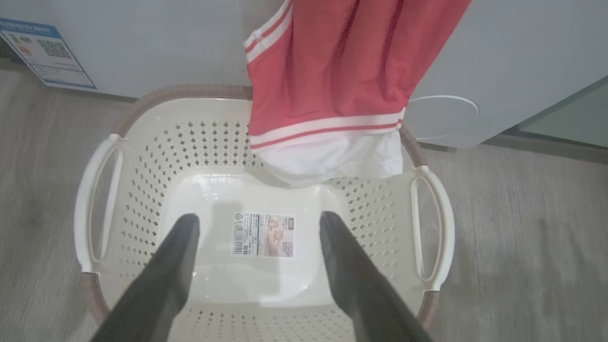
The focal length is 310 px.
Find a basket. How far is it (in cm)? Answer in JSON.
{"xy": [260, 320], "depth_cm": 34.7}
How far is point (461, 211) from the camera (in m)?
0.481
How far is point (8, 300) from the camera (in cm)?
37.2
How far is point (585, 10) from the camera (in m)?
0.220
